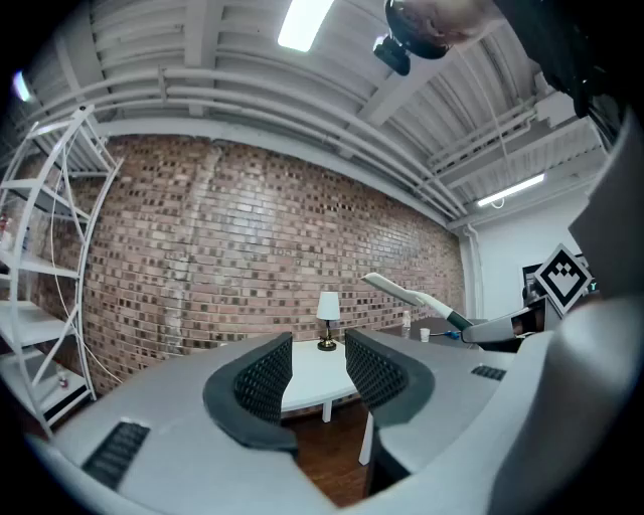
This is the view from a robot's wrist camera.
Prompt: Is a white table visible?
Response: Yes.

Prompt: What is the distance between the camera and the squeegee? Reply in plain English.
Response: I'd need a view that shows the squeegee, and this one doesn't.

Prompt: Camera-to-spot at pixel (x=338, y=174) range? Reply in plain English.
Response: I'd estimate 153.3 centimetres.

